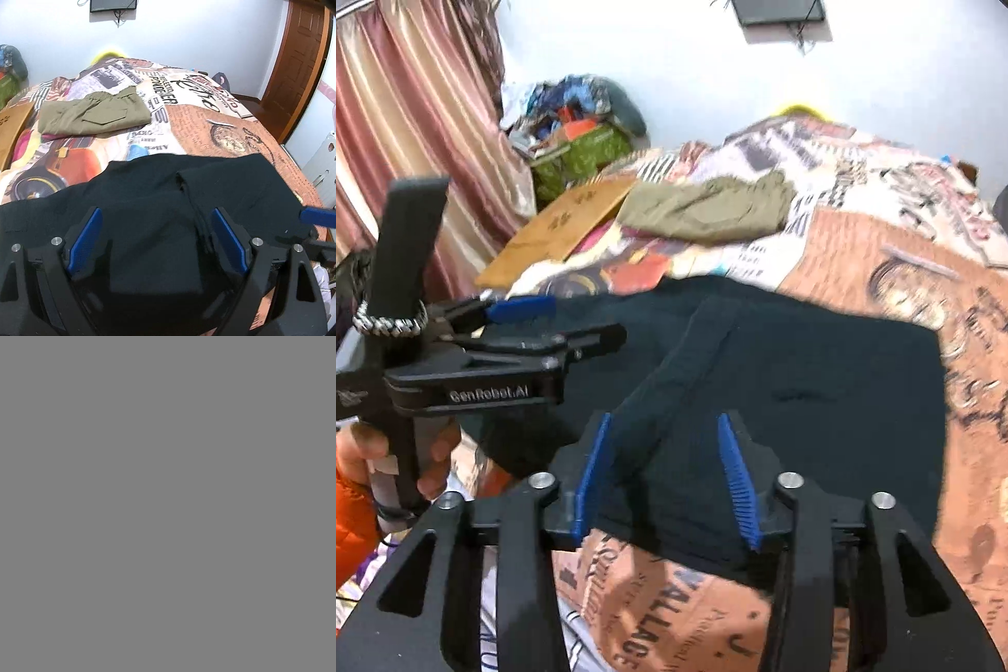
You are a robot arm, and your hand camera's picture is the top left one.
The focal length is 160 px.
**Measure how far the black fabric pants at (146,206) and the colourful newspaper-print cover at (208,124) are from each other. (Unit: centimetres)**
About 29.2 cm

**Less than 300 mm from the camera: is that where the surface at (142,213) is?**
Yep

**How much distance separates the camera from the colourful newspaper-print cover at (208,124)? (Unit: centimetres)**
About 38.5 cm

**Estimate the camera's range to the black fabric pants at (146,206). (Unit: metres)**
About 0.173 m

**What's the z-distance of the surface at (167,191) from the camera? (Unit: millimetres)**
About 199 mm

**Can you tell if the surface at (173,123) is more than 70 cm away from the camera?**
Nope

